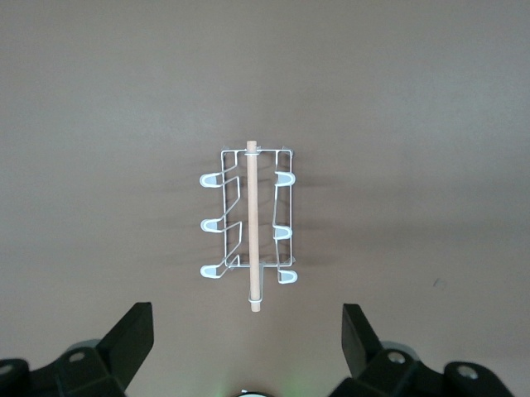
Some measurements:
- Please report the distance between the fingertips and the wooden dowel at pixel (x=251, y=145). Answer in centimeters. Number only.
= 30.6
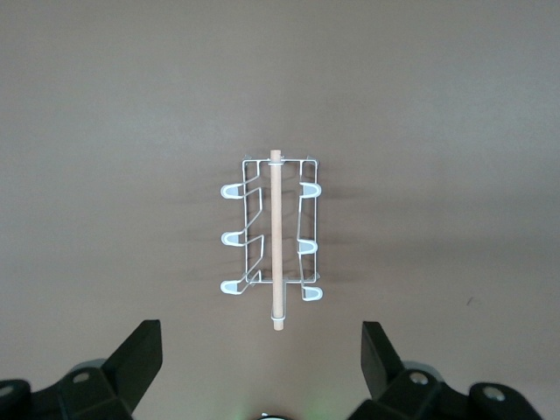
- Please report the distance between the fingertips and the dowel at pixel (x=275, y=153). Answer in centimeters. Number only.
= 30.8
